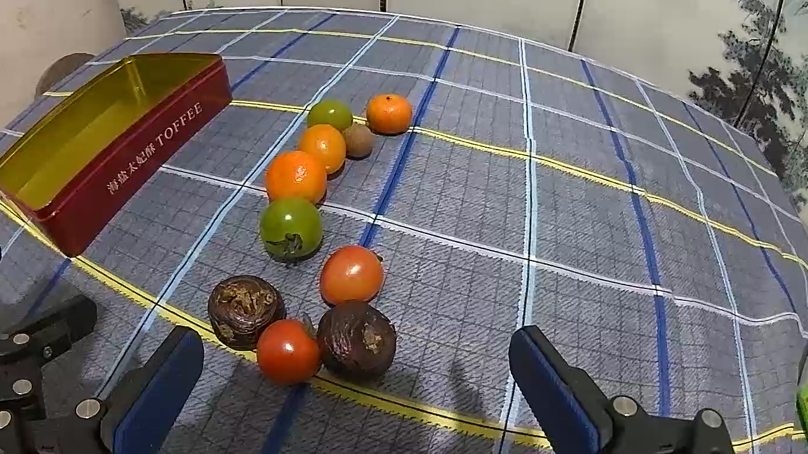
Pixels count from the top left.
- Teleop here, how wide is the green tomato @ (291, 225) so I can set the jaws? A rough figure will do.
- 4 cm
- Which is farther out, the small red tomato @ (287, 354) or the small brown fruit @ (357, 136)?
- the small brown fruit
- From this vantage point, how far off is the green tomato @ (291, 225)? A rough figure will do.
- 20 cm
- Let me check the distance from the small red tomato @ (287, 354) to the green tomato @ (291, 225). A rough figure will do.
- 7 cm
